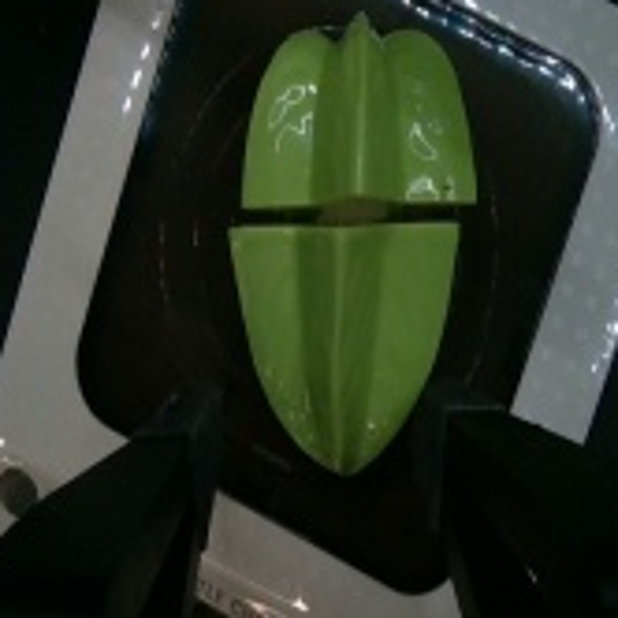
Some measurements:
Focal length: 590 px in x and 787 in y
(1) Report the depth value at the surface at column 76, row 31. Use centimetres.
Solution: 18.8 cm
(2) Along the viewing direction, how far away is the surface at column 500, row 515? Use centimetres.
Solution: 9.7 cm
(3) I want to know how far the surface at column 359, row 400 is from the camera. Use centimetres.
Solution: 12.9 cm
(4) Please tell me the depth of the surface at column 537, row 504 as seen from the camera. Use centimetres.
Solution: 8.5 cm
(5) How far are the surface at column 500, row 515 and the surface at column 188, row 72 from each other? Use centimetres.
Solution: 11.9 cm
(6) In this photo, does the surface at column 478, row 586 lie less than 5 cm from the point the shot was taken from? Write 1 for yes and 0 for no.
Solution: 0
